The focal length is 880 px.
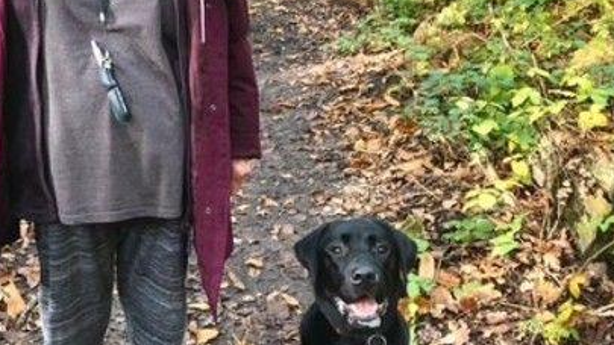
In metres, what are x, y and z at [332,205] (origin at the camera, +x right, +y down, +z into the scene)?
(0.15, 0.20, 5.63)

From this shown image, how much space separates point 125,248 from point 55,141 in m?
0.51

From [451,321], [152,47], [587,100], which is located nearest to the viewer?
[152,47]

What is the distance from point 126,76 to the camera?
2557mm

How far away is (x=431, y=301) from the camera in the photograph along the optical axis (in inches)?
179

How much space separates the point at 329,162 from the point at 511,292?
6.27ft

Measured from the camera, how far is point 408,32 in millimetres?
7756

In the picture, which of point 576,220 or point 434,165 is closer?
point 576,220

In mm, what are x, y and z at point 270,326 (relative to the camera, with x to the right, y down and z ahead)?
(-197, 781, 4606)

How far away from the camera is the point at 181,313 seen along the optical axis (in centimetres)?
308

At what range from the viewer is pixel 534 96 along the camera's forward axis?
5.43 metres

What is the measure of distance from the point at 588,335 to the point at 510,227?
0.82 meters

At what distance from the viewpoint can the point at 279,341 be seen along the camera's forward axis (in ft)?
14.8

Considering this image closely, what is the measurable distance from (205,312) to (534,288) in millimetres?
1641

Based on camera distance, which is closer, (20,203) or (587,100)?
(20,203)

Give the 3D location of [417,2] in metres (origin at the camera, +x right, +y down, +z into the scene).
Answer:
(0.99, -1.55, 8.01)

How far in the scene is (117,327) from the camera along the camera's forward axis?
4595 millimetres

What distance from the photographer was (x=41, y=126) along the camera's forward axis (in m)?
2.59

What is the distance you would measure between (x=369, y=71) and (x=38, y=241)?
15.9 feet

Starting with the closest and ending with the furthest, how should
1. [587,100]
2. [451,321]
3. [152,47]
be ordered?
[152,47] < [451,321] < [587,100]

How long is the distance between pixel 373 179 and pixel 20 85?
11.4ft

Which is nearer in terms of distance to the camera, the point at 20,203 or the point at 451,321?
the point at 20,203

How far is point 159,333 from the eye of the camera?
10.1 feet
